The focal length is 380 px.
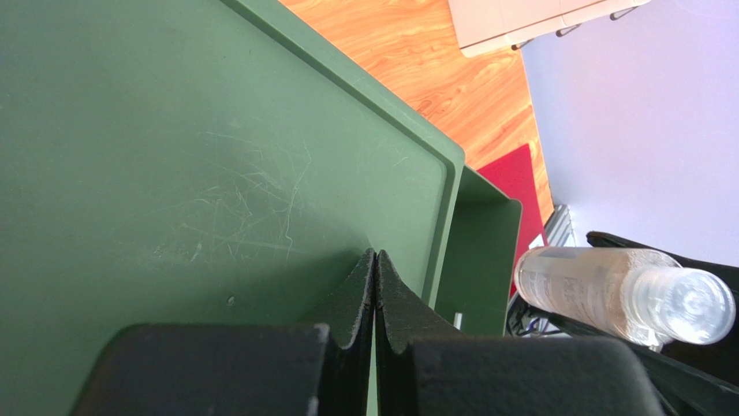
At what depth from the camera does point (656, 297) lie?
139mm

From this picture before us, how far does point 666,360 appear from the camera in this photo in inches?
6.44

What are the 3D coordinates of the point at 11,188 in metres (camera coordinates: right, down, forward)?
(-0.082, -0.005, 0.083)

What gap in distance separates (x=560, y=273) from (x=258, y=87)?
164mm

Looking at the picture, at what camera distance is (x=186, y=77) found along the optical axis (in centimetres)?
10.9

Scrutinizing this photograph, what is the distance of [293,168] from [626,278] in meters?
0.140

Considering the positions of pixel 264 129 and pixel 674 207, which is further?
pixel 674 207

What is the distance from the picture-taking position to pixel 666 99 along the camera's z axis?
0.664 meters

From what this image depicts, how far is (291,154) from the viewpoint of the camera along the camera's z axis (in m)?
0.135

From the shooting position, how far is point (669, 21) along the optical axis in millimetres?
601

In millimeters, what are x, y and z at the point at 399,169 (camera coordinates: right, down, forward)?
(12, -20, 174)

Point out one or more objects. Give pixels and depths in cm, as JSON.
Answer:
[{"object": "green rectangular drawer box", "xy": [174, 156], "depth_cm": 10.7}]

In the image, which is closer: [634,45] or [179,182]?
[179,182]

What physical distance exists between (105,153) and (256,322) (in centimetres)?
6.8

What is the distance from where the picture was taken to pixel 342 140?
5.91 inches

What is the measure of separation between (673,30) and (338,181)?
0.734 meters

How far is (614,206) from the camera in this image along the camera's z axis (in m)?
0.832

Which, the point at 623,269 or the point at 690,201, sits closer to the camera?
the point at 623,269
